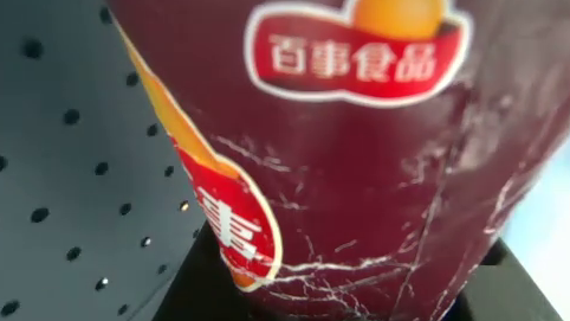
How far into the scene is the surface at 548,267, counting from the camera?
26.4 centimeters

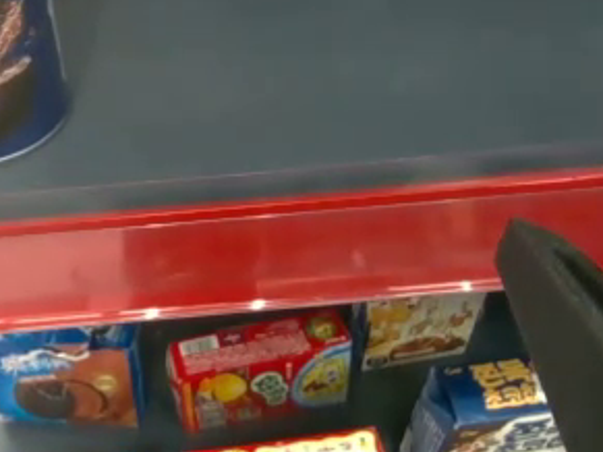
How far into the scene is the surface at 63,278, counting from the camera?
20.9 centimeters

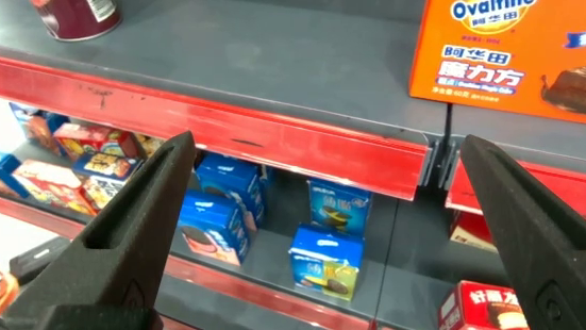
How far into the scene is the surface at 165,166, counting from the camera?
10.2 centimeters

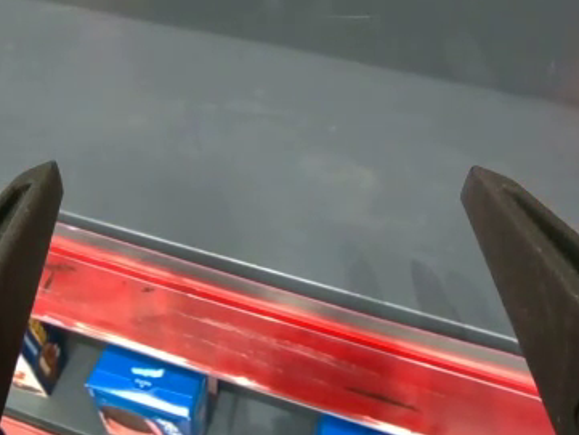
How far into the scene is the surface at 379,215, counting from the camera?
21.0 centimeters

